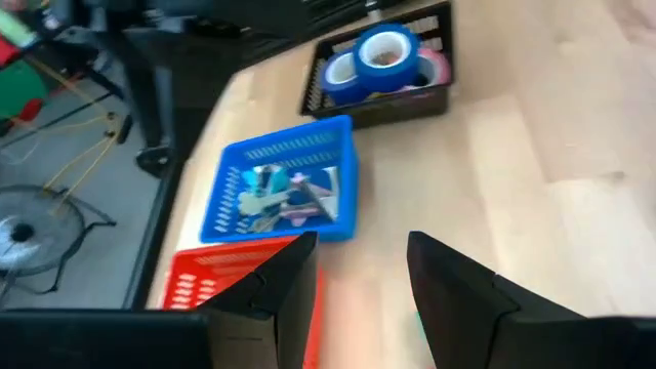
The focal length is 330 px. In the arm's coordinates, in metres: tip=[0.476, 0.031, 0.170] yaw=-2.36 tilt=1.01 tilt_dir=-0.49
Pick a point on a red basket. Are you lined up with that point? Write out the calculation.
Red basket: pixel (208, 268)
Going straight down, the gripper lands at: (448, 335)
Offset right in the image ≈ -0.218 m
Offset up in the image ≈ 0.076 m
Image right, in the arm's axes = (cos(yaw), sin(yaw)) = (cos(-2.36), sin(-2.36)) = (-0.710, -0.704)
Image up, in the arm's axes = (-sin(yaw), cos(yaw)) = (0.704, -0.710)
Move = offset right × image right + offset up × image up = -0.218 × (-0.710, -0.704) + 0.076 × (0.704, -0.710) = (0.208, 0.100) m
New position = tip + move = (0.476, 0.031) + (0.208, 0.100) = (0.684, 0.131) m
Length of the move = √(0.208² + 0.100²) = 0.231 m
Lined up (within 0.02 m)? 0.231 ≥ 0.02, so no
